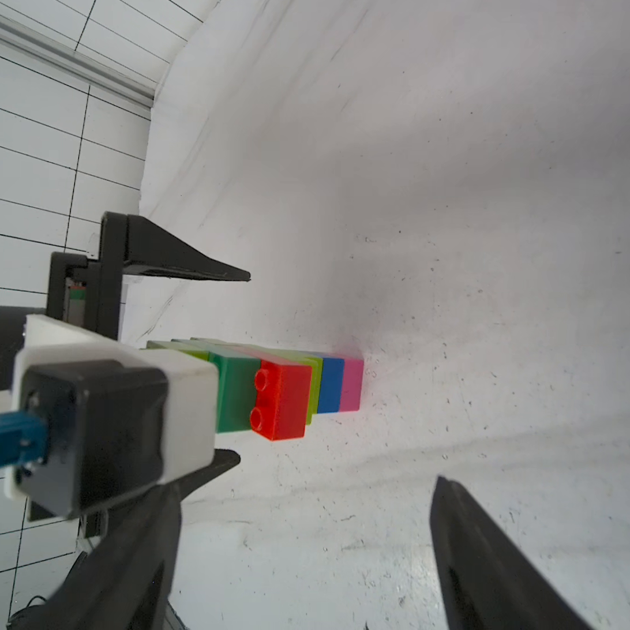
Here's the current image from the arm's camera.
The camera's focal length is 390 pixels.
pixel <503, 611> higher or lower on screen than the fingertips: Lower.
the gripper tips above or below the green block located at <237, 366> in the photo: Below.
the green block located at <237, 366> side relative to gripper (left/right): Left.
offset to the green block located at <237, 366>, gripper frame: Left by 3.0 cm, down by 2.3 cm and forward by 8.1 cm.
